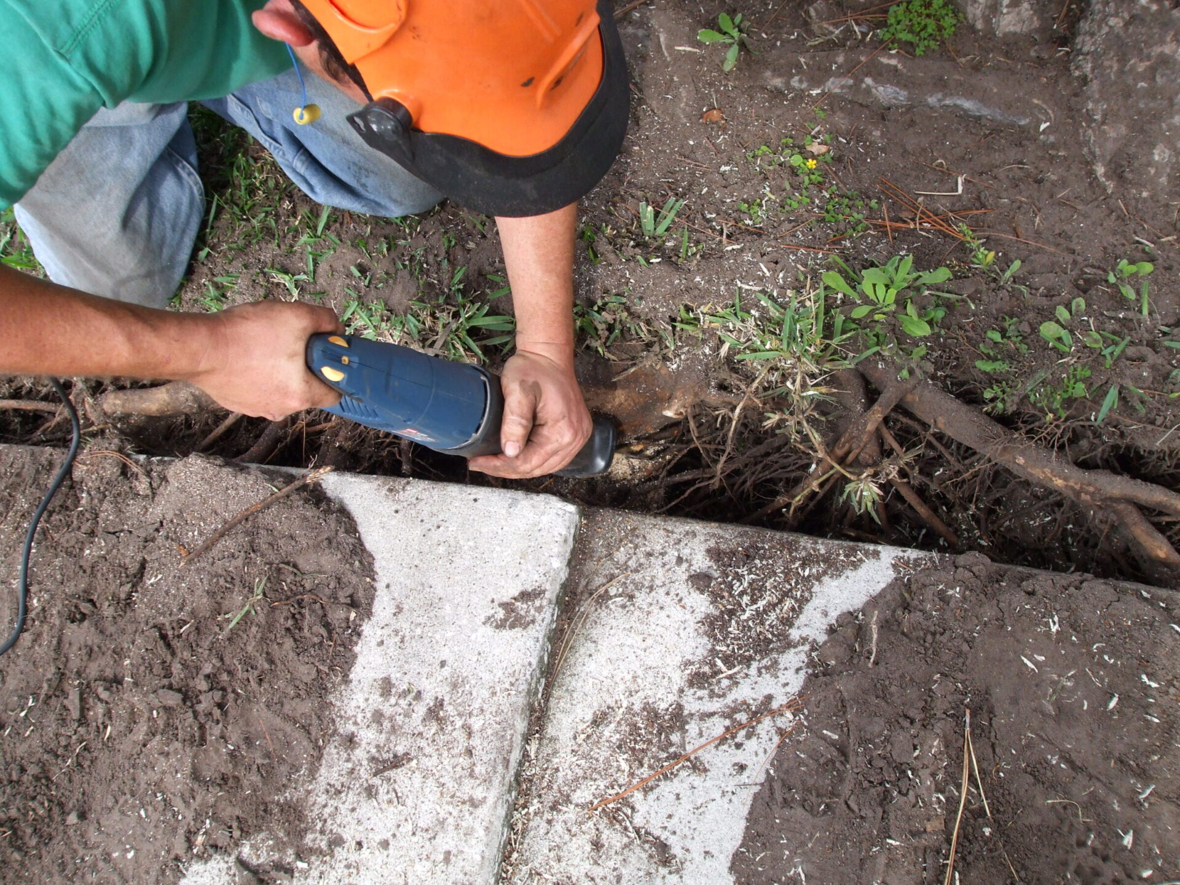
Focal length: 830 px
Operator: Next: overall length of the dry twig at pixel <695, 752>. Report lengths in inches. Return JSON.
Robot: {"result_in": 8.8}
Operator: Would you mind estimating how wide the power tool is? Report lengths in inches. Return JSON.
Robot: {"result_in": 3.2}
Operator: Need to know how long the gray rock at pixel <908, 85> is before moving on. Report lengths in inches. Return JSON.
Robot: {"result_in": 13.2}
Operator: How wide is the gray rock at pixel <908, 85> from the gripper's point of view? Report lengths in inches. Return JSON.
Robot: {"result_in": 2.2}
